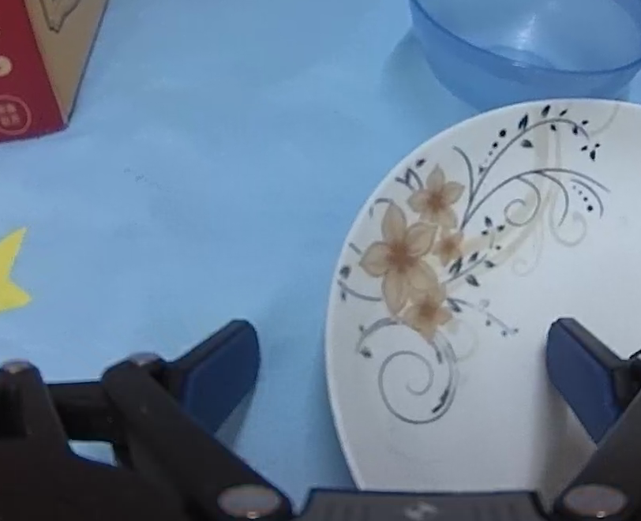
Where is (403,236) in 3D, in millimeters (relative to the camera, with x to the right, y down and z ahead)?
(23, -7, 163)

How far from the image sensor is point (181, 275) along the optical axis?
179 millimetres

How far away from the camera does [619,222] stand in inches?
7.06

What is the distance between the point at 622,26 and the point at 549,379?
0.495 ft

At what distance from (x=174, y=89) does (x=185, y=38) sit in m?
0.035

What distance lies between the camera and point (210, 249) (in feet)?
0.606

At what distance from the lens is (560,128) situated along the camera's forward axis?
18.0 centimetres

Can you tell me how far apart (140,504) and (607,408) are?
0.090 m

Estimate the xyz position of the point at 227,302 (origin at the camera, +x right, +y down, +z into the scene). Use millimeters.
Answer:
(-28, 13, 174)

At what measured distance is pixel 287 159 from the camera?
0.205 meters

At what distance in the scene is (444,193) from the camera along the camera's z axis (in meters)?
0.172

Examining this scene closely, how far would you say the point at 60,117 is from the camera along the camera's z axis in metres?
0.211

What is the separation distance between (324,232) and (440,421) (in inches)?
2.80

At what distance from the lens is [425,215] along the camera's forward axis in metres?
0.168

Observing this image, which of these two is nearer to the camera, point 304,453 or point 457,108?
point 304,453

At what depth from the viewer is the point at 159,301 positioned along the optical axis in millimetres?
174

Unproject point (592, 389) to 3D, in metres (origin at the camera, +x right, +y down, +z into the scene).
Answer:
(0.057, 0.029, 0.115)

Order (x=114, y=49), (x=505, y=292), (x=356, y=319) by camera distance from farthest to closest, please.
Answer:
1. (x=114, y=49)
2. (x=505, y=292)
3. (x=356, y=319)

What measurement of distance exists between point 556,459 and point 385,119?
136 mm

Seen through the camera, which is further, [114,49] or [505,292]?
[114,49]

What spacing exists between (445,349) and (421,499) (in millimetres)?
97

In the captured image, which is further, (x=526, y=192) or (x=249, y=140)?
(x=249, y=140)

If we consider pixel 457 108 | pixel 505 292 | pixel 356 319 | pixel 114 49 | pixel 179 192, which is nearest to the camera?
pixel 356 319
